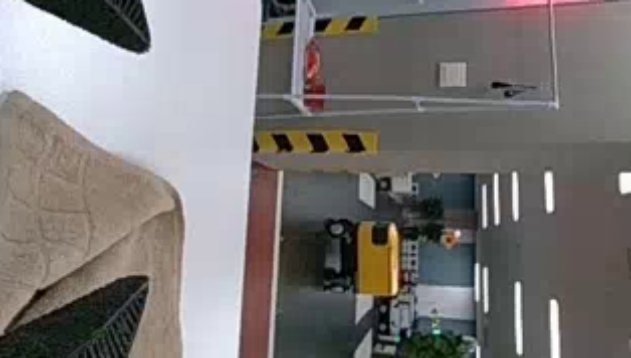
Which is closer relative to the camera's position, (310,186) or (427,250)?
(310,186)

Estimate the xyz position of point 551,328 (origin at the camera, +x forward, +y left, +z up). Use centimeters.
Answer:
(593.3, -323.4, -205.0)

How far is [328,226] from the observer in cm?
471.4

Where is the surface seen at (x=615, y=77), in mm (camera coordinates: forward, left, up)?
(1895, -1348, 455)

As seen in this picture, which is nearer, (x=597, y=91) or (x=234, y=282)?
(x=234, y=282)

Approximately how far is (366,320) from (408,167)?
5630 mm

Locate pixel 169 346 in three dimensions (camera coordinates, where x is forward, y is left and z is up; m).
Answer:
(0.429, 0.141, -0.163)

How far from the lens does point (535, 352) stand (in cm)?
678.2

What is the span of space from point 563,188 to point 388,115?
4.342 metres

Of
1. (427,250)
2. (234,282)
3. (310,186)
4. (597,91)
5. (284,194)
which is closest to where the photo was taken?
(234,282)

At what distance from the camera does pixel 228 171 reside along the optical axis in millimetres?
551

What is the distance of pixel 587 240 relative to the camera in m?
4.622

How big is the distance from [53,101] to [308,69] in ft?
6.070

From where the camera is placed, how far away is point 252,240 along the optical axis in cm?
272.9

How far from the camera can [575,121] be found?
1.917 metres

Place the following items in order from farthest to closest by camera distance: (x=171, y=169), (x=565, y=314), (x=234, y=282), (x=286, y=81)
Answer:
(x=565, y=314), (x=286, y=81), (x=234, y=282), (x=171, y=169)

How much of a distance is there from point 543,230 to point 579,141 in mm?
5043

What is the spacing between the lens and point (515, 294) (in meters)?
8.243

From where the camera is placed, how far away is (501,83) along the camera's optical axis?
6.544 ft

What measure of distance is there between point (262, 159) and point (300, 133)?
42.4cm

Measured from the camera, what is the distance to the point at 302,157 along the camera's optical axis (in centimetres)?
246.5

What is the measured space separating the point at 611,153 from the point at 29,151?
2399 mm

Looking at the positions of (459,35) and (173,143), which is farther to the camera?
(459,35)
